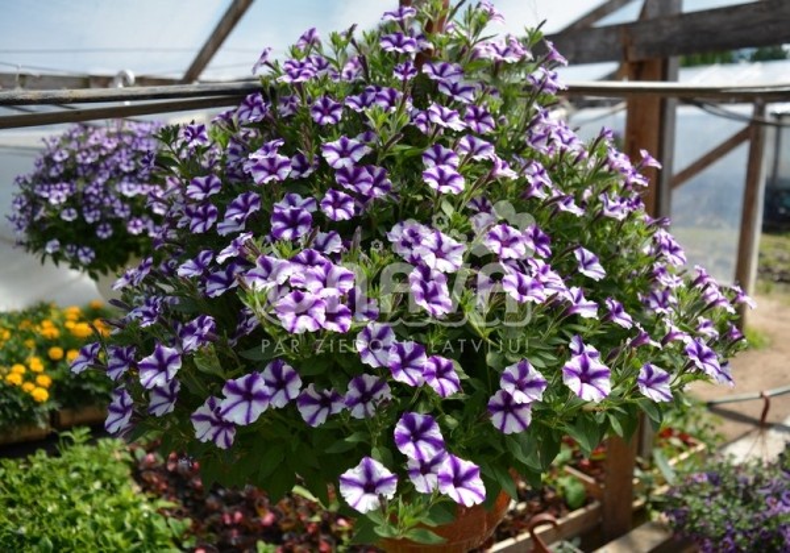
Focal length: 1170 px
Camera distance of the potted plant at 90,198? (in meters)
Answer:
3.42m
What does the potted plant at 90,198 measure across? (in meters)
Answer:
0.50m
